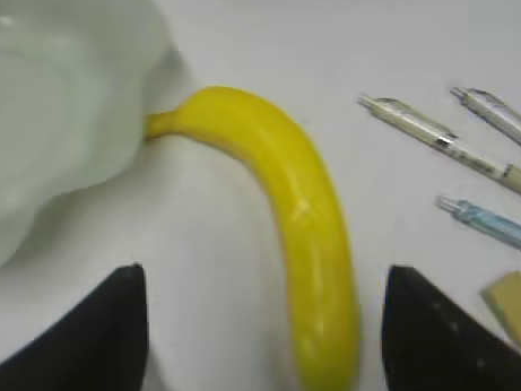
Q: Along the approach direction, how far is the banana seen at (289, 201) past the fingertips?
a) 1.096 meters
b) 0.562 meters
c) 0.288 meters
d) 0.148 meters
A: d
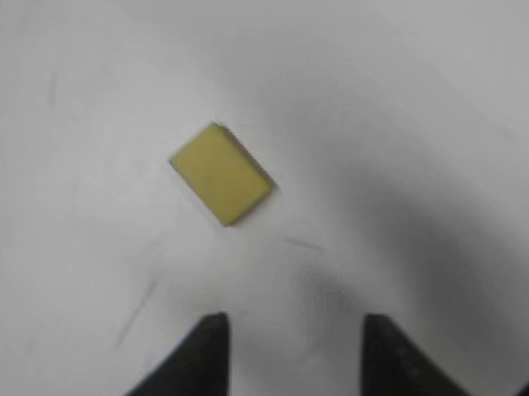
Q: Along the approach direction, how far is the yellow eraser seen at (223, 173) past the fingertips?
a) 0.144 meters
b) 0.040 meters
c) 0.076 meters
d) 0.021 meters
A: c
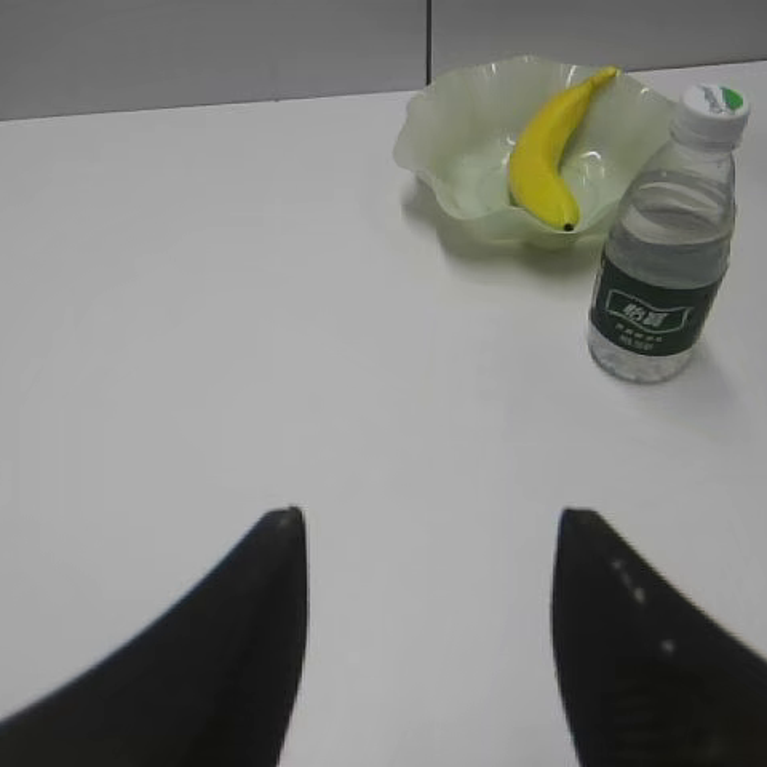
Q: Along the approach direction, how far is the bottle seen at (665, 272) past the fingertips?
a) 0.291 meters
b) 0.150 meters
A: a
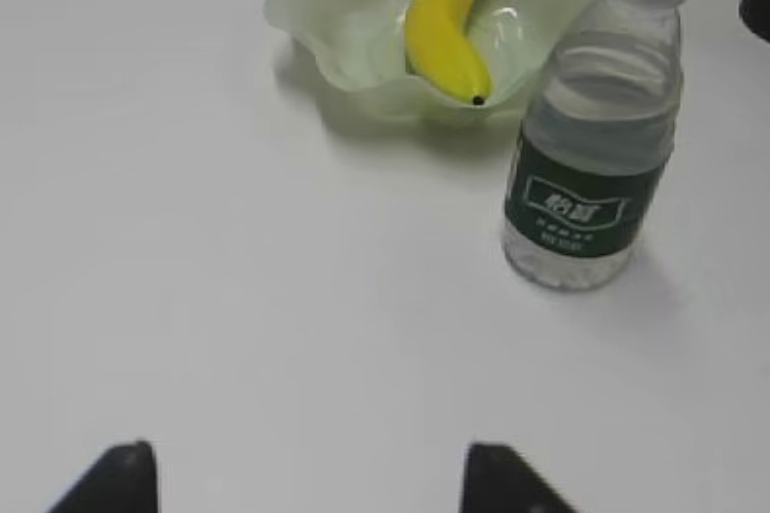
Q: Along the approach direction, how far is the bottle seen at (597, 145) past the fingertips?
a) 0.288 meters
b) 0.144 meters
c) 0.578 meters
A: a
